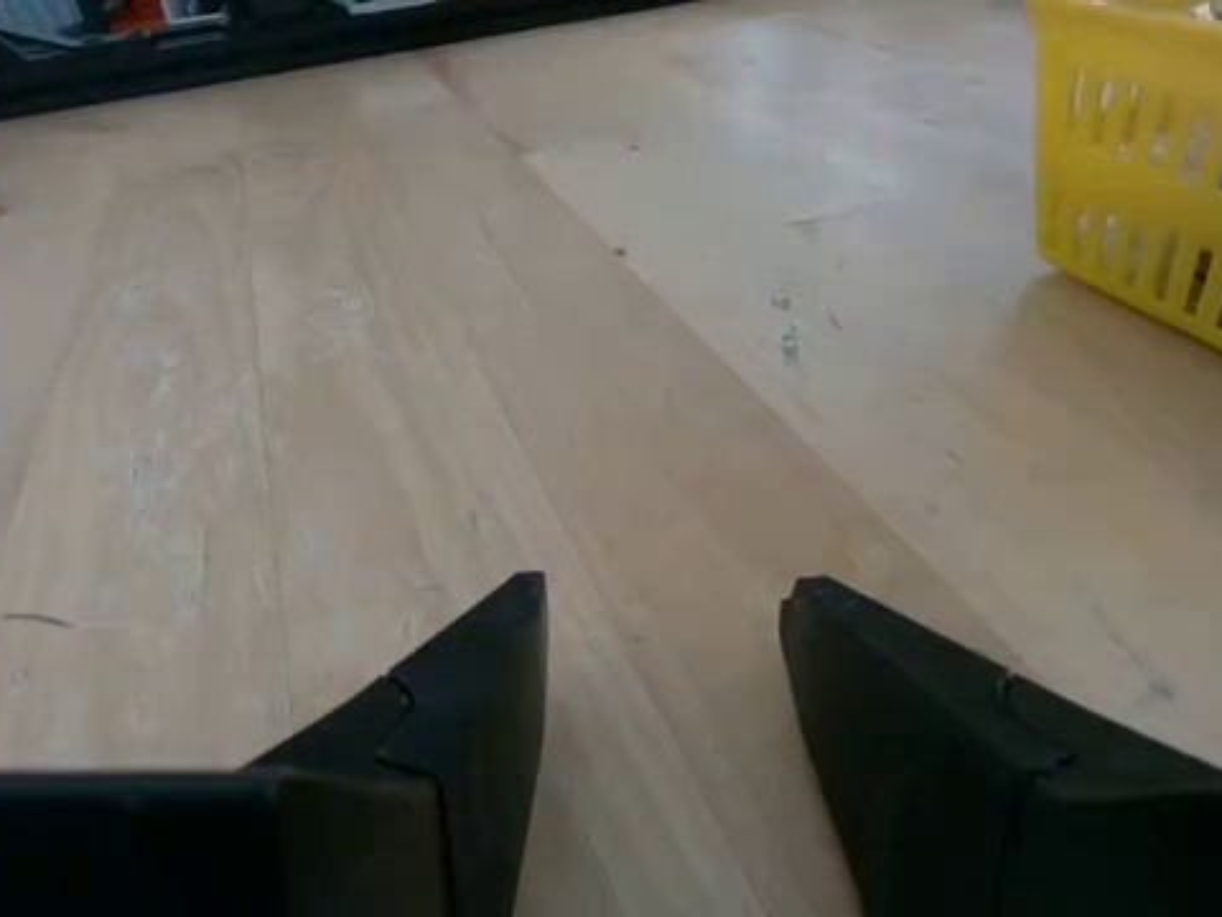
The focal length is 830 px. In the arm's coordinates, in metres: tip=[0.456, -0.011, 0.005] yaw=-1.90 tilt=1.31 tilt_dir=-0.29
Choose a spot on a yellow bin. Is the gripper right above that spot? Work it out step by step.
Yellow bin: pixel (1215, 123)
Where the gripper would land: (665, 648)
Error right in the picture ≈ 0.104 m
Error up in the picture ≈ 0.073 m
Picture right, in the arm's axes = (cos(yaw), sin(yaw)) = (cos(-1.90), sin(-1.90)) = (-0.323, -0.946)
Picture up, in the arm's axes = (-sin(yaw), cos(yaw)) = (0.946, -0.323)
Move = error right × picture right + error up × picture up = 0.104 × (-0.323, -0.946) + 0.073 × (0.946, -0.323) = (0.035, -0.122) m
New position = tip + move = (0.456, -0.011) + (0.035, -0.122) = (0.491, -0.133) m
Length of the move = √(0.035² + (-0.122)²) = 0.127 m
Lined up (within 0.02 m)? 0.127 ≥ 0.02, so no
